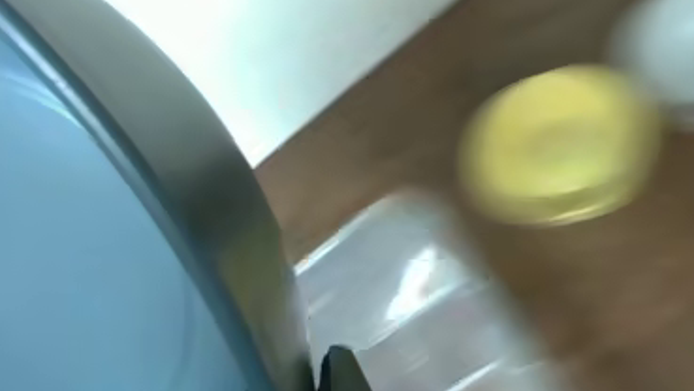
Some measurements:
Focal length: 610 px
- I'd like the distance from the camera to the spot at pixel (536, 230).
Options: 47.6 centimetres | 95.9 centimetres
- 47.6 centimetres
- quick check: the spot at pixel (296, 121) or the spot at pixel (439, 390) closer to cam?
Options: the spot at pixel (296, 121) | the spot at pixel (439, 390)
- the spot at pixel (439, 390)
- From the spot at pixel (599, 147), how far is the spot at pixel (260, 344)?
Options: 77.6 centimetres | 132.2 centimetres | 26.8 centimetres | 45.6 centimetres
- 45.6 centimetres
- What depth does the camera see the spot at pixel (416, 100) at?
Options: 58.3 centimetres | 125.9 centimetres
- 58.3 centimetres
